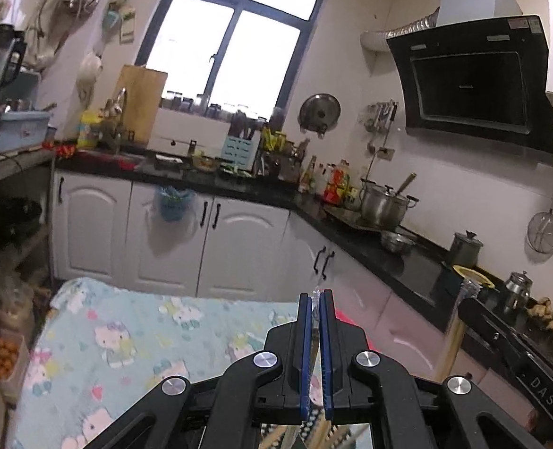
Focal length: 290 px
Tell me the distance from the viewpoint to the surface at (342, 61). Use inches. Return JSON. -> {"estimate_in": 74.2}
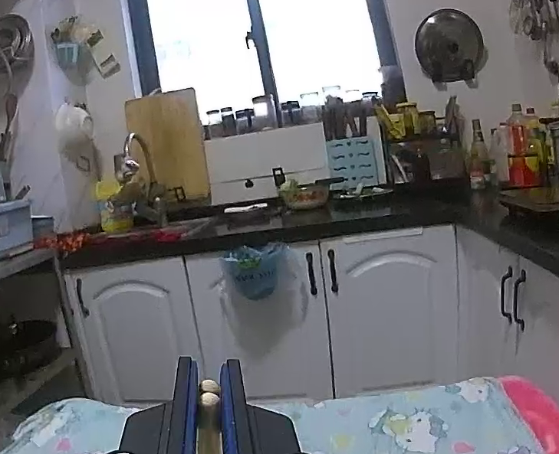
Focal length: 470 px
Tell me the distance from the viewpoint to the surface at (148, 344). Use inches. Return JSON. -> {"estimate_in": 56.9}
